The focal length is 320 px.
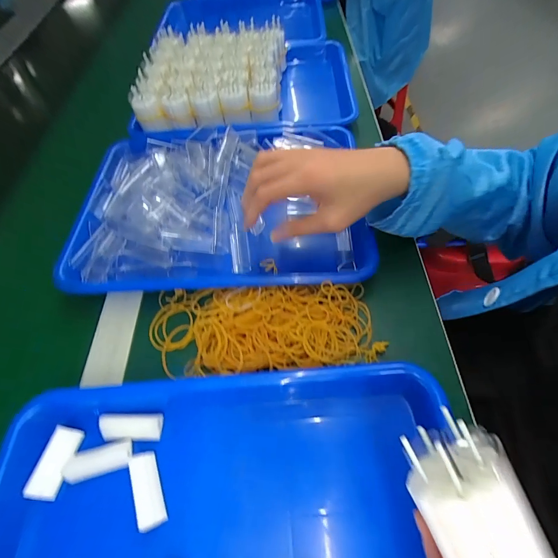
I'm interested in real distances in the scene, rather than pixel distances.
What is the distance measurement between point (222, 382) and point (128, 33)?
4.980 feet

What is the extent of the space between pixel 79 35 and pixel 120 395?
4.977 feet

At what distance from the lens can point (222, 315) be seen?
0.298m

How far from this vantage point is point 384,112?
138.9 centimetres

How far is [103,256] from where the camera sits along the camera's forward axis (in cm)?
33.8

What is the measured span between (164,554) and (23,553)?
3.81 inches

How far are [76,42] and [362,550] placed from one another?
1708 millimetres

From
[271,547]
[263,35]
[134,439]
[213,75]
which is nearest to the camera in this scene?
[271,547]

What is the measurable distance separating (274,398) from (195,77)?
43.8 centimetres

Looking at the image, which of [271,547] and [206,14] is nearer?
[271,547]

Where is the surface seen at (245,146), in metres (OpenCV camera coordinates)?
(-0.043, -0.171, 0.415)

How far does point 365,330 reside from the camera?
300 millimetres

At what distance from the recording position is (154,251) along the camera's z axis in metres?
0.328

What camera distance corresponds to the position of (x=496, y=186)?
302 mm

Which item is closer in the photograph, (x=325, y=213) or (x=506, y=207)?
(x=325, y=213)

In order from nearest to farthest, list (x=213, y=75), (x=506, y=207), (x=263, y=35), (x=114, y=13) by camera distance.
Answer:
(x=506, y=207)
(x=213, y=75)
(x=263, y=35)
(x=114, y=13)

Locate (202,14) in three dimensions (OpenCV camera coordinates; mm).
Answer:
(-172, -593, 720)

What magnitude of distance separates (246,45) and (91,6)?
1.061 meters

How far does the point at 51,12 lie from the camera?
3.717 feet

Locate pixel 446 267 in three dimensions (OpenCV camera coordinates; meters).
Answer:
(0.347, -0.023, 0.664)

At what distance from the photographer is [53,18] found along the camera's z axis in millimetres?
1151

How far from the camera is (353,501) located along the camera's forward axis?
0.766ft

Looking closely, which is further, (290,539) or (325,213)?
(325,213)
